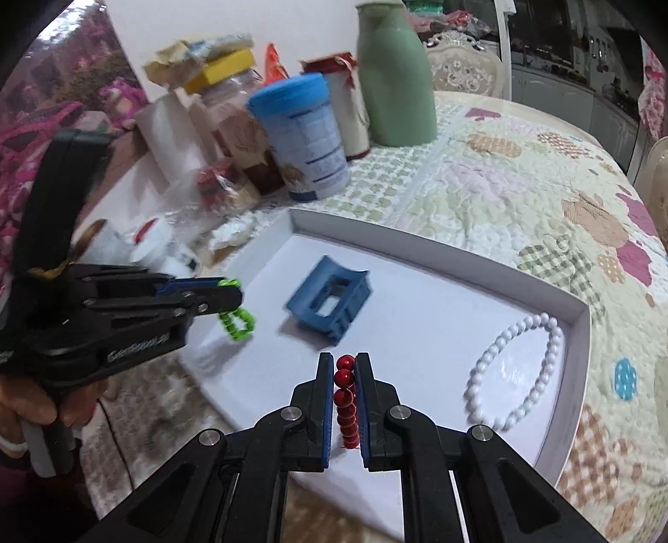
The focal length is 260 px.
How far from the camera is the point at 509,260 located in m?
0.230

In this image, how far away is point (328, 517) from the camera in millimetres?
128

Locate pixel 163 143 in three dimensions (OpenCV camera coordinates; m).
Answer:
(-0.266, -0.207, 0.317)

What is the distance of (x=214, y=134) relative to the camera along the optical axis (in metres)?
0.360

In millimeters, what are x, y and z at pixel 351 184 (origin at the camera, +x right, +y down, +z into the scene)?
(25, -128, 375)

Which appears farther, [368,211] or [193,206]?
[193,206]

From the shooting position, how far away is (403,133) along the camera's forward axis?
410 mm

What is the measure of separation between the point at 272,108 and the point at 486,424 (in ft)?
1.233

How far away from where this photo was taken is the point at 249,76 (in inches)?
12.42

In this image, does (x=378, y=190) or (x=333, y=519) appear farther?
(x=378, y=190)

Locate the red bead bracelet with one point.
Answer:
(345, 393)

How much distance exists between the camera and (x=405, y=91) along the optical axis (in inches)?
13.84

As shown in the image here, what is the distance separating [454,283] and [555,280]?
0.383 feet

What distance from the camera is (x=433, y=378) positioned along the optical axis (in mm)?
178

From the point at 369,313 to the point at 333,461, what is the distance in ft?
0.420

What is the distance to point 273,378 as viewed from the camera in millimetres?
211

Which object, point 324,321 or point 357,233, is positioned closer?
point 324,321

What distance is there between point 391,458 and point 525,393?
160 mm
